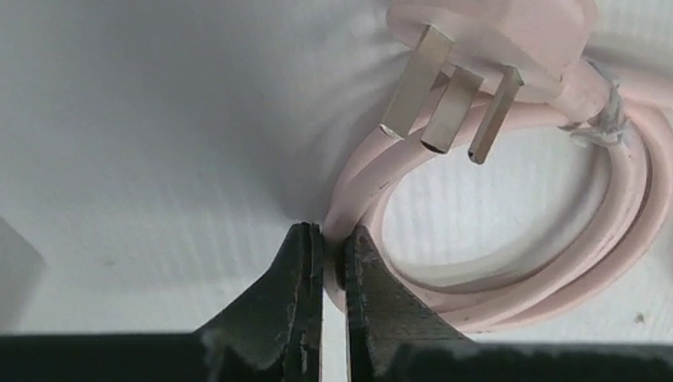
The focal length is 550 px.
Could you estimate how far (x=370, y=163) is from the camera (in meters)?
0.132

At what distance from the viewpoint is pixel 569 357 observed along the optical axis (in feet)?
0.108

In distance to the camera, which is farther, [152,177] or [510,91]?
[152,177]

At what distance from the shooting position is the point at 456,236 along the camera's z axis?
0.524 ft

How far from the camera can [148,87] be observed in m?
0.125

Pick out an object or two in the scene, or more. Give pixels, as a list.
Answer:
- pink cord coil [509, 254]

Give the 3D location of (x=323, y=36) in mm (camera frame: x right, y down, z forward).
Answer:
(-3, -34, 121)

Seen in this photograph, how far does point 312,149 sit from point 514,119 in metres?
0.050

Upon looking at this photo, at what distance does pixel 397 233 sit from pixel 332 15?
0.217ft

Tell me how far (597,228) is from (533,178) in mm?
25

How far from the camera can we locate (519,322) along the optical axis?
0.175m

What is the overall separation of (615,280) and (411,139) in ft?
0.282

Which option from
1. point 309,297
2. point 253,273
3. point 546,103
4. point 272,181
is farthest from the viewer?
point 253,273

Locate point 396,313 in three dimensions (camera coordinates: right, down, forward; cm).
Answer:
(0.9, 1.9, 8.6)

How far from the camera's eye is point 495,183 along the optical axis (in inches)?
5.93

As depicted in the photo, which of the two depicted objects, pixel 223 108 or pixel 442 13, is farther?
pixel 223 108

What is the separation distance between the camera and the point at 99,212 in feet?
0.478

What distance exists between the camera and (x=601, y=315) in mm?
194
